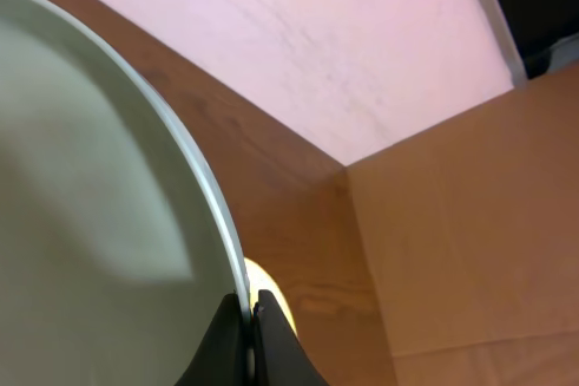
Does the TCP fall short of the grey pan near (54,261) after 2in along its heading?
No.
Looking at the image, how far left or right of the fingertips is the grey pan near (54,261), in inches? Digits only. Positive means left.
+2.5
